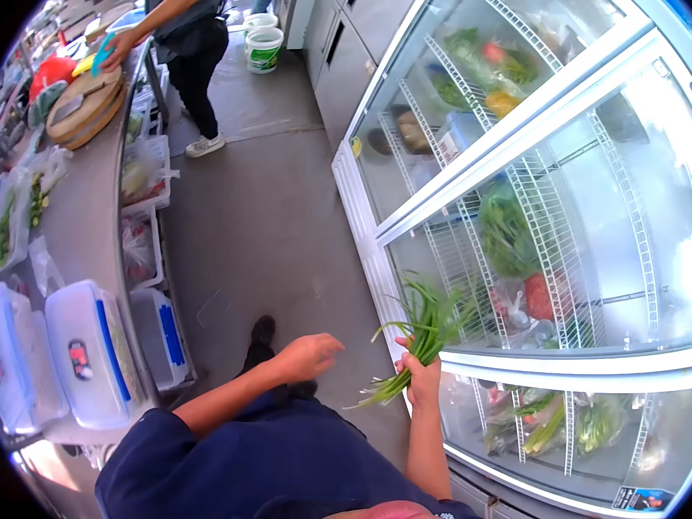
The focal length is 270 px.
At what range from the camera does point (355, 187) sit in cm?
134.3

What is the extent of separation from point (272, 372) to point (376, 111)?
1137 millimetres

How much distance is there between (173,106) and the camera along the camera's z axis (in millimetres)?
1455

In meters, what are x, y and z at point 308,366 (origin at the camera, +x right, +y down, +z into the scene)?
(-0.066, 0.186, 0.437)

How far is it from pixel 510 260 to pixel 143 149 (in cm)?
160.5

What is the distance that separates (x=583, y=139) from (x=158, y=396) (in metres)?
1.602

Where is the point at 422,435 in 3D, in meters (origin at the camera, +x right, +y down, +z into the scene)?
(0.142, 0.344, 0.421)

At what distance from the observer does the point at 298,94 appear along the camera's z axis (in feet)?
5.939

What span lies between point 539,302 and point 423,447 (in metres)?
0.682

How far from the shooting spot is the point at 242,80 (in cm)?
166.6

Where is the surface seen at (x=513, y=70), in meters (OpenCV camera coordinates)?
(0.539, -0.619, 0.575)

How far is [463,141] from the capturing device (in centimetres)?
71.0

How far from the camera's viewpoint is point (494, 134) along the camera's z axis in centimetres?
52.4

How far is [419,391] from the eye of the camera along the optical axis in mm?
443

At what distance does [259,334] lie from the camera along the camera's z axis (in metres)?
1.274

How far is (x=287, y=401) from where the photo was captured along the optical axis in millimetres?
503

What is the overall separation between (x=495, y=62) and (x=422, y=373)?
902 mm

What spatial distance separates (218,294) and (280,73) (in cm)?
176.9
